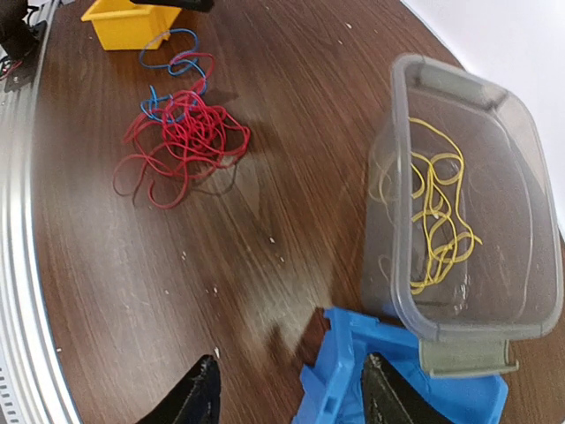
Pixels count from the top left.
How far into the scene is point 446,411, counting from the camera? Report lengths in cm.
It's about 20.8 cm away.
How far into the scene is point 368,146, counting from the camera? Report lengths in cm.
It's about 34.9 cm away.
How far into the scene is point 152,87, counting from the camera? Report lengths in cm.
It's about 35.3 cm away.
